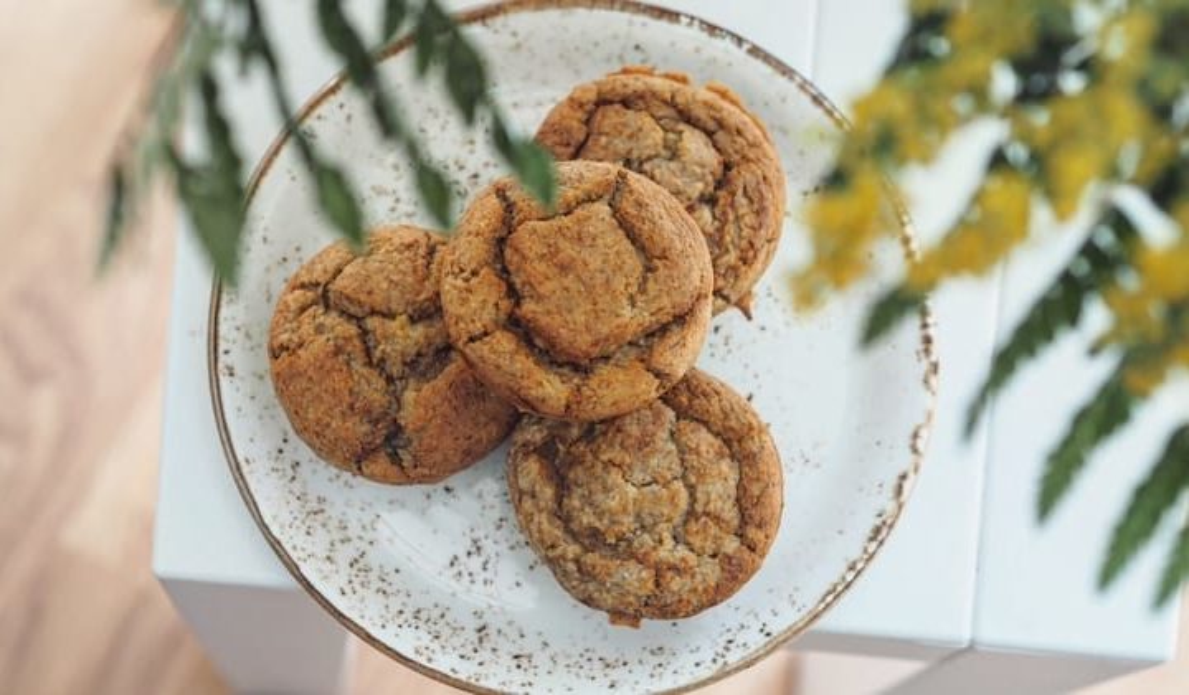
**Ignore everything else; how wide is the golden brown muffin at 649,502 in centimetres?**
about 7.2 centimetres

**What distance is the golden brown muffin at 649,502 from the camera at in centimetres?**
about 63.5 centimetres

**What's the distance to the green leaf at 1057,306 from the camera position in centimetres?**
about 46.3 centimetres

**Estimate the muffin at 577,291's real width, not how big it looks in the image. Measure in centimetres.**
about 6.9 centimetres

